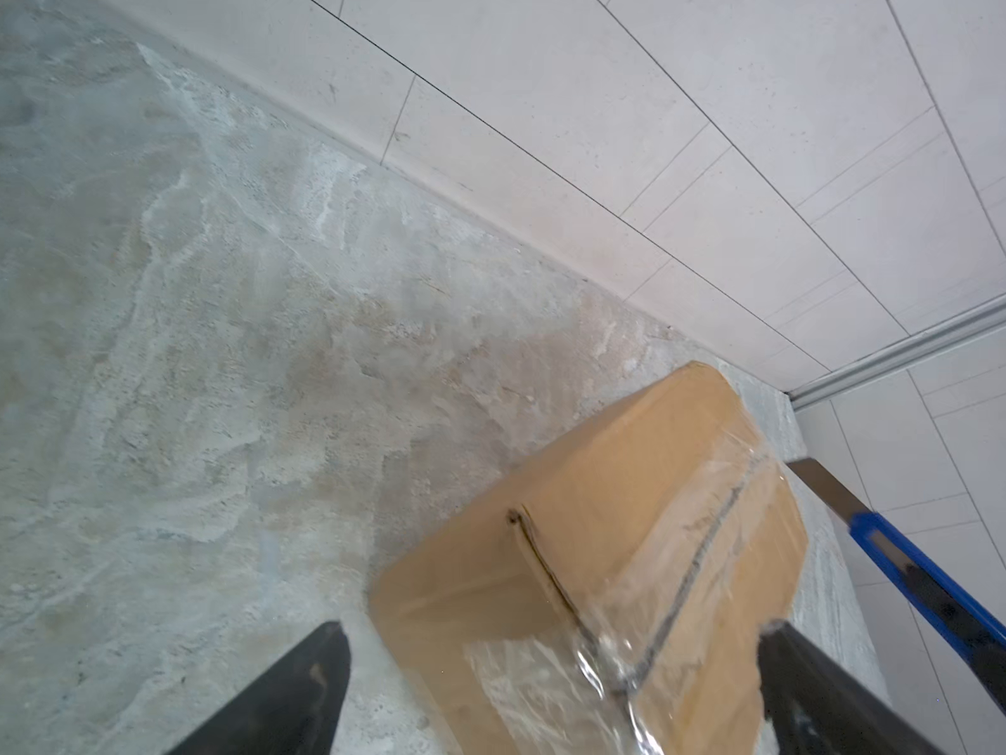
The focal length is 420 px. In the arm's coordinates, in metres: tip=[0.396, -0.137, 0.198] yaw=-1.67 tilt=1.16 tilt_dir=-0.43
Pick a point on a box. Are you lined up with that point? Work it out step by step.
Box: pixel (570, 618)
Going straight down, the gripper lands at: (326, 681)
Error right in the image ≈ 0.024 m
Error up in the image ≈ 0.009 m
Image right, in the arm's axes = (cos(yaw), sin(yaw)) = (cos(-1.67), sin(-1.67)) = (-0.099, -0.995)
Image up, in the arm's axes = (-sin(yaw), cos(yaw)) = (0.995, -0.099)
Move = error right * image right + error up * image up = 0.024 * (-0.099, -0.995) + 0.009 * (0.995, -0.099) = (0.007, -0.025) m
Goal = tip + move = (0.396, -0.137) + (0.007, -0.025) = (0.403, -0.162) m
Length of the move = sqrt(0.007^2 + (-0.025)^2) = 0.026 m
Lined up (within 0.02 m)? 0.026 >= 0.02, so no
